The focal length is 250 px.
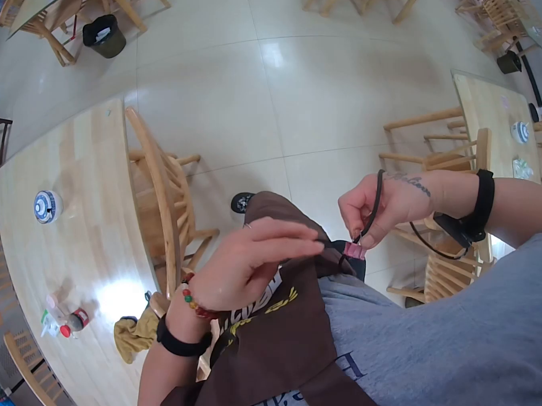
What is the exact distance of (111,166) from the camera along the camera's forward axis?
0.60m

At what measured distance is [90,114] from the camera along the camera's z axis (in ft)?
1.90

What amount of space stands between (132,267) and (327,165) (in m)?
1.17

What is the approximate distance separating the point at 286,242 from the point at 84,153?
71.1cm

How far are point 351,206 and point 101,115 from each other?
72.6 cm

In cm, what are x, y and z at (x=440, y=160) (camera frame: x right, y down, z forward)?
(78.2, -21.4, 93.0)

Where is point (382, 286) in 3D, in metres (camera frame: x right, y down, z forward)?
(0.773, 0.562, 1.500)

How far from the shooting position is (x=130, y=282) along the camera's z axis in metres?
0.61

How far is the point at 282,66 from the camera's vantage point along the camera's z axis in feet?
4.53

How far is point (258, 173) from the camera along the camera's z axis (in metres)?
1.38

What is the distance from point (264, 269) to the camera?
24.8cm

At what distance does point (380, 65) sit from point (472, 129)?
3.528 ft

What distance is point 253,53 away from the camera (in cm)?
137.2

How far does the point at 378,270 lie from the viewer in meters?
1.50

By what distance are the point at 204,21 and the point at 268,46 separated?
53.4 cm

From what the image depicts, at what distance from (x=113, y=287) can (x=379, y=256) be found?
4.948 feet

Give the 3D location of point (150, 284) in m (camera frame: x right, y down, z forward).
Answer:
(-0.347, 0.226, 0.615)

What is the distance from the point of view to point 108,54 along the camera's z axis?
1.19 m

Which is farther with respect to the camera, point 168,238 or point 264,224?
point 168,238
